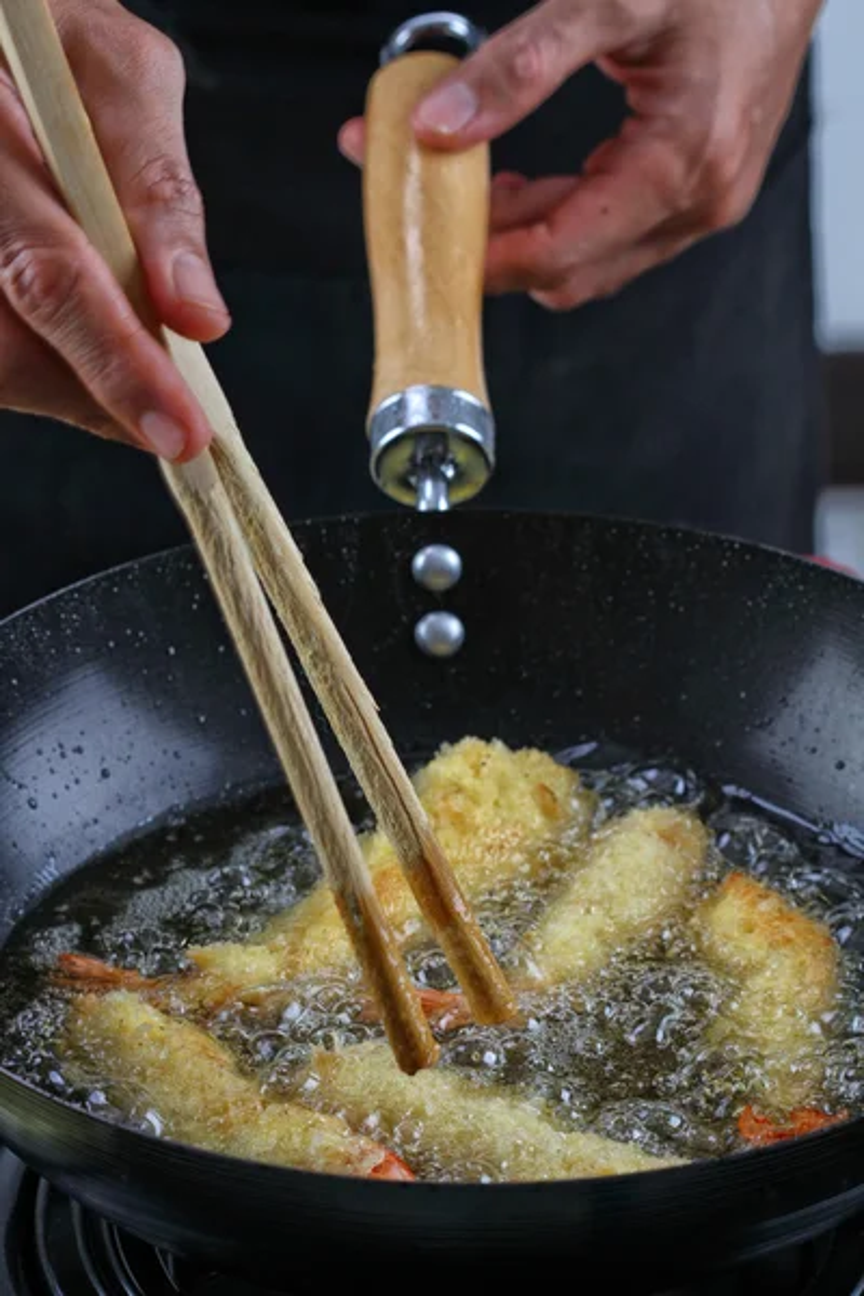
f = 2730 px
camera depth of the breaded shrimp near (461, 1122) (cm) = 59.2
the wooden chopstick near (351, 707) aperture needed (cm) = 1.0
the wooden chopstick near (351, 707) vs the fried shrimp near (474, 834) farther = fried shrimp
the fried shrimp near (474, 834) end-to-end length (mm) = 140
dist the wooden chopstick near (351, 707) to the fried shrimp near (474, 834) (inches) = 5.1
